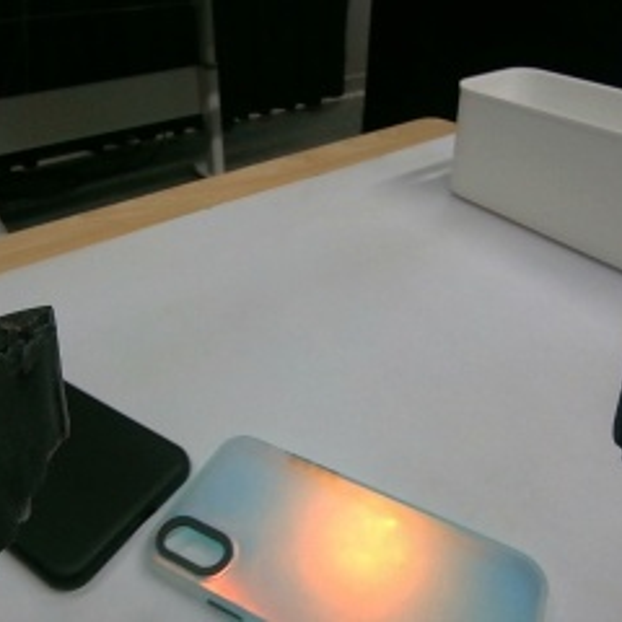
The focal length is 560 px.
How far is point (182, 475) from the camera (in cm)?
25.5
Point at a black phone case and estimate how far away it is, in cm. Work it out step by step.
Position in the image: (117, 470)
Endpoints: (44, 577), (133, 419)
Size in pixels = √((133 - 44)² + (577 - 419)²) = 181 px
Actual size ≈ 7.8 cm
Depth = focal length × actual size / size in pixels = 560 × 7.8 / 181 = 24.1 cm
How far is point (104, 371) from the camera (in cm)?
31.7
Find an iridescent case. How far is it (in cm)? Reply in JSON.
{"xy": [288, 545], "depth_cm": 22.5}
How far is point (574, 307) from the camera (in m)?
0.368
